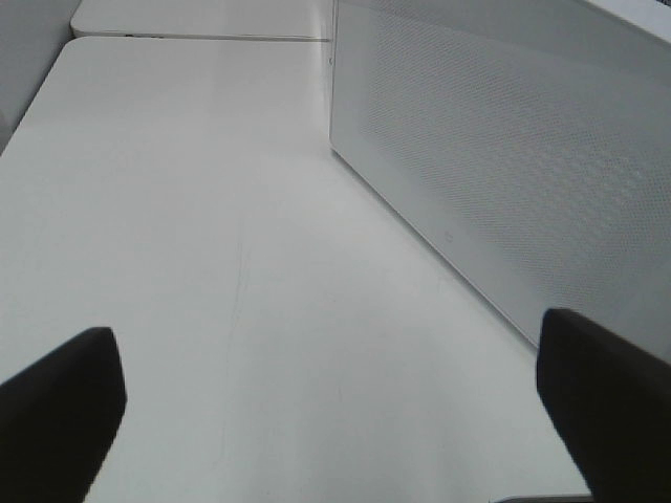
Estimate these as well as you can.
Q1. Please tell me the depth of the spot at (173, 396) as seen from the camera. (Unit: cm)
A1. 36.9

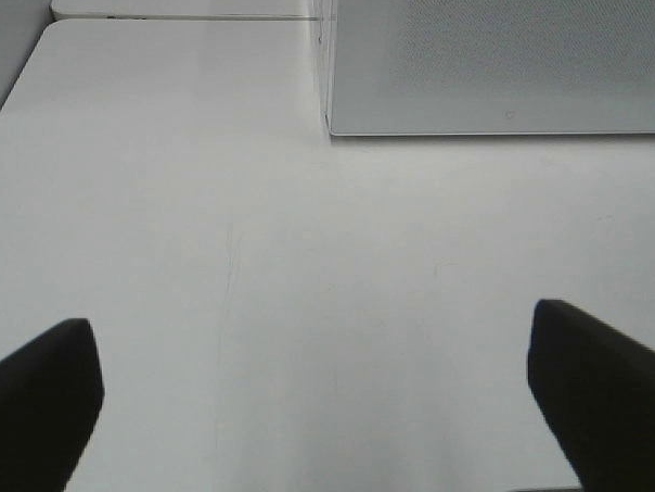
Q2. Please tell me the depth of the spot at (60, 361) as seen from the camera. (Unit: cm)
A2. 10.4

